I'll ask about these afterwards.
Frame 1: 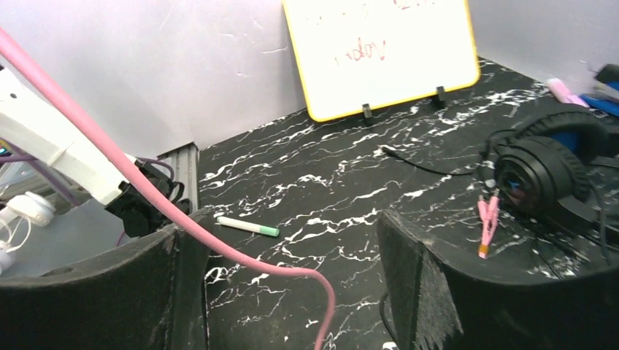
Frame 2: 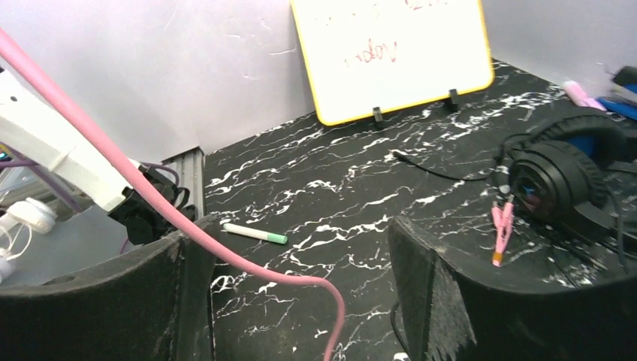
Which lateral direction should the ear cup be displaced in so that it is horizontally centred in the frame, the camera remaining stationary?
left
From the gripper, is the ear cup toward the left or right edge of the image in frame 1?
right
